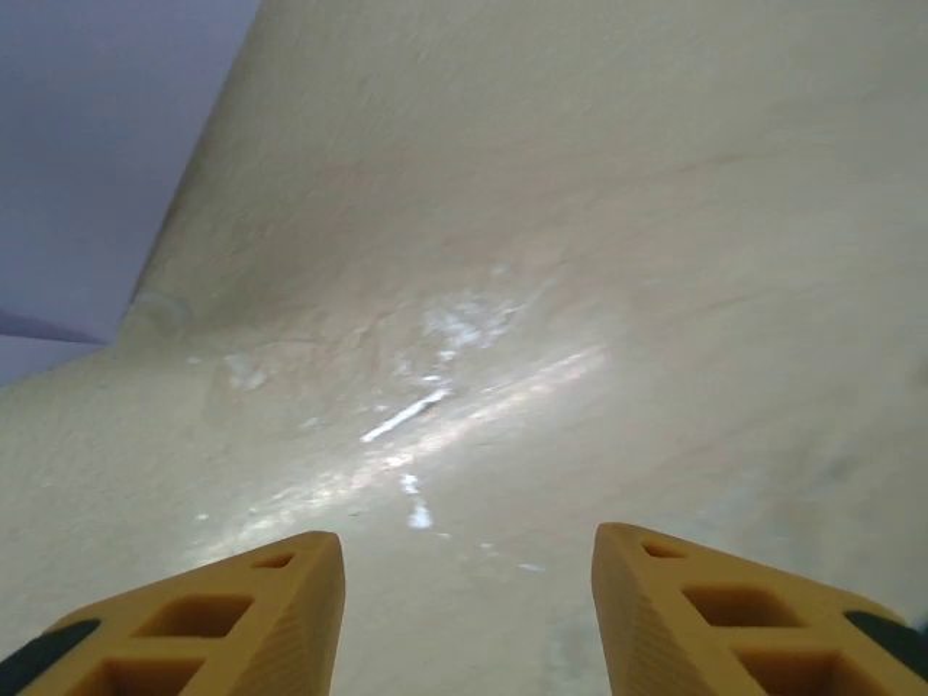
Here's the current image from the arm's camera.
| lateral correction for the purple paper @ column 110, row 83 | left |
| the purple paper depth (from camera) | 0.12 m |
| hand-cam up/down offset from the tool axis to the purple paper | 0.07 m up |
